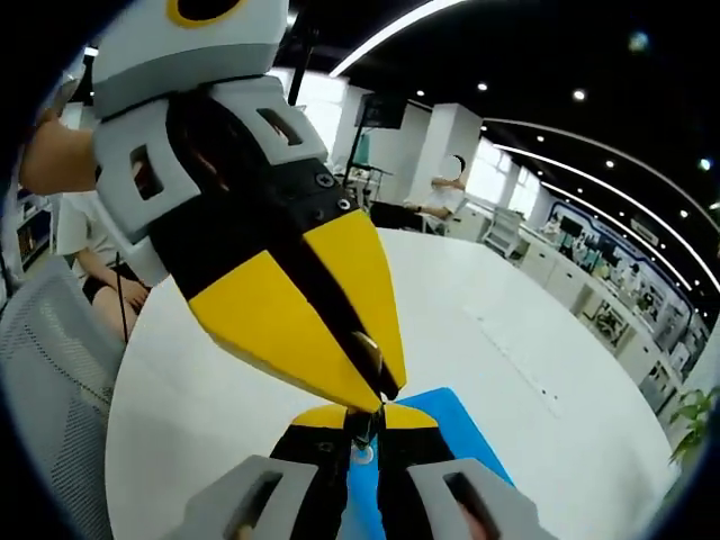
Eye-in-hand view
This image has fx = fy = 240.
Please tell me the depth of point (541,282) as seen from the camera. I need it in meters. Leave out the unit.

1.913

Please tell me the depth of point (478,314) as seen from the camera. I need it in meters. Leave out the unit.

0.454

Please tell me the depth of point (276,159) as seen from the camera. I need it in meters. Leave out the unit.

0.062

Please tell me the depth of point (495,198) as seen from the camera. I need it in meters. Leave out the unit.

4.403

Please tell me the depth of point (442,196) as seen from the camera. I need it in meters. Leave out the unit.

1.997

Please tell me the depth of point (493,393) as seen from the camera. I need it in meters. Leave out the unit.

0.279

